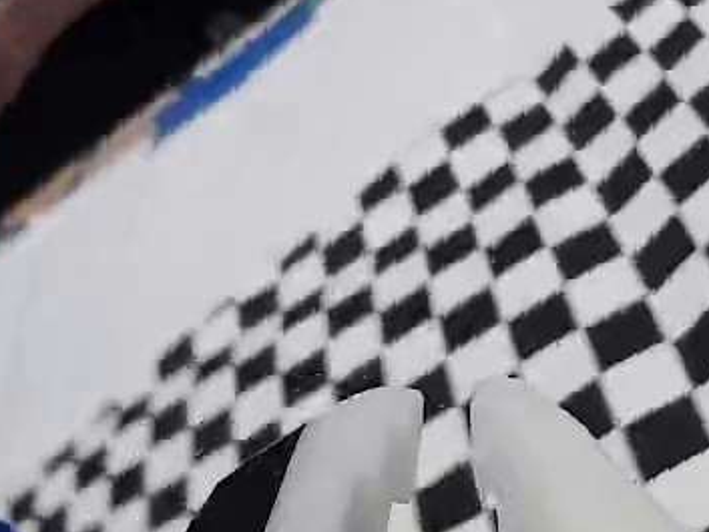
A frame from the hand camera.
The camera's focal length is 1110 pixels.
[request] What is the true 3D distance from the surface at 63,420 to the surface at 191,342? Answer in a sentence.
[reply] The actual distance between the surface at 63,420 and the surface at 191,342 is close to 7.1 cm.
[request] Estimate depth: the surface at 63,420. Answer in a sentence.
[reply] The camera is separated from the surface at 63,420 by 44.6 cm.
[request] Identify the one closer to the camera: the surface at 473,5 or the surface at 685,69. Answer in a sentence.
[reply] Between the surface at 473,5 and the surface at 685,69, the one more in the foreground is the surface at 685,69.
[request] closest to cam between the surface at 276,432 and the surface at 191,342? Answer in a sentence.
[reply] Of the surface at 276,432 and the surface at 191,342, the camera is closer to the surface at 276,432.
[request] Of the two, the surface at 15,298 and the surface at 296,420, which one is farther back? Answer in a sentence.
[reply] Between the surface at 15,298 and the surface at 296,420, the greater distance from the camera belongs to the surface at 15,298.
